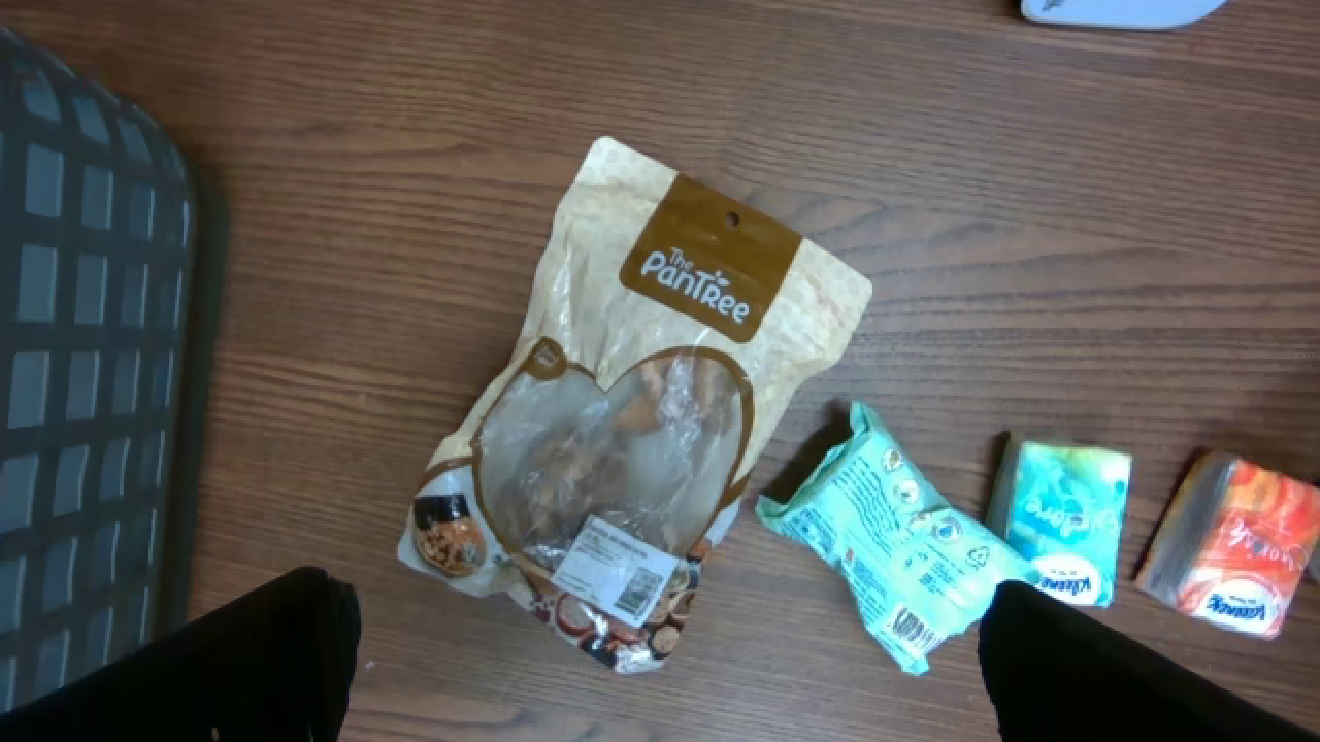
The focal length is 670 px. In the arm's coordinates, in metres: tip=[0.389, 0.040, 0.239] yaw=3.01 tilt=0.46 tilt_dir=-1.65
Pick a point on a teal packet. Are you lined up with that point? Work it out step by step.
Teal packet: at (1061, 485)
Going straight down, the gripper lands at: (670, 446)
Error right in the picture ≈ 0.178 m
Error up in the picture ≈ -0.015 m
Picture right, in the arm's axes = (cos(yaw), sin(yaw)) = (cos(3.01), sin(3.01)) = (-0.991, 0.131)
Picture up, in the arm's axes = (-sin(yaw), cos(yaw)) = (-0.131, -0.991)
Move = error right × picture right + error up × picture up = 0.178 × (-0.991, 0.131) + (-0.015) × (-0.131, -0.991) = (-0.174, 0.038) m
New position = tip + move = (0.389, 0.040) + (-0.174, 0.038) = (0.215, 0.078) m
Distance to move = √((-0.174)² + 0.038²) = 0.178 m
Lined up (within 0.02 m)? 0.178 ≥ 0.02, so no
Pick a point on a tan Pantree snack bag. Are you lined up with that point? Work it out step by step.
Tan Pantree snack bag: at (694, 310)
Going straight down, the gripper lands at: (670, 446)
Error right in the picture ≈ 0.010 m
Error up in the picture ≈ 0.063 m
Picture right, in the arm's axes = (cos(yaw), sin(yaw)) = (cos(3.01), sin(3.01)) = (-0.991, 0.131)
Picture up, in the arm's axes = (-sin(yaw), cos(yaw)) = (-0.131, -0.991)
Move = error right × picture right + error up × picture up = 0.010 × (-0.991, 0.131) + 0.063 × (-0.131, -0.991) = (-0.018, -0.061) m
New position = tip + move = (0.389, 0.040) + (-0.018, -0.061) = (0.371, -0.021) m
Distance to move = √((-0.018)² + (-0.061)²) = 0.064 m
Lined up (within 0.02 m)? 0.064 ≥ 0.02, so no
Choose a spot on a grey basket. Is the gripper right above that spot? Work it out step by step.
Grey basket: at (97, 194)
Going straight down, the gripper lands at: (670, 446)
Error right in the picture ≈ -0.215 m
Error up in the picture ≈ 0.098 m
Picture right, in the arm's axes = (cos(yaw), sin(yaw)) = (cos(3.01), sin(3.01)) = (-0.991, 0.131)
Picture up, in the arm's axes = (-sin(yaw), cos(yaw)) = (-0.131, -0.991)
Move = error right × picture right + error up × picture up = -0.215 × (-0.991, 0.131) + 0.098 × (-0.131, -0.991) = (0.200, -0.125) m
New position = tip + move = (0.389, 0.040) + (0.200, -0.125) = (0.589, -0.085) m
Distance to move = √(0.200² + (-0.125)²) = 0.236 m
Lined up (within 0.02 m)? 0.236 ≥ 0.02, so no
